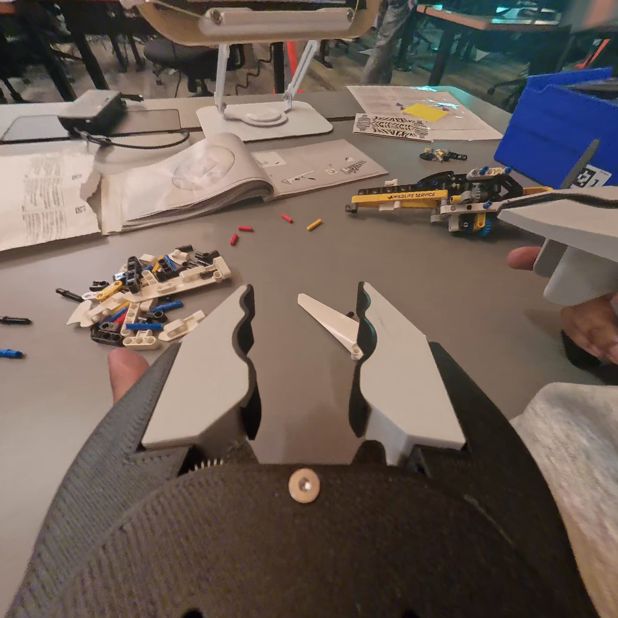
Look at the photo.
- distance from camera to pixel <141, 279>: 233 mm
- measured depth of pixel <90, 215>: 280 mm
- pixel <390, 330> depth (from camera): 97 mm
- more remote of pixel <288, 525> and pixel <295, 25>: pixel <295, 25>
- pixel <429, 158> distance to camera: 420 mm
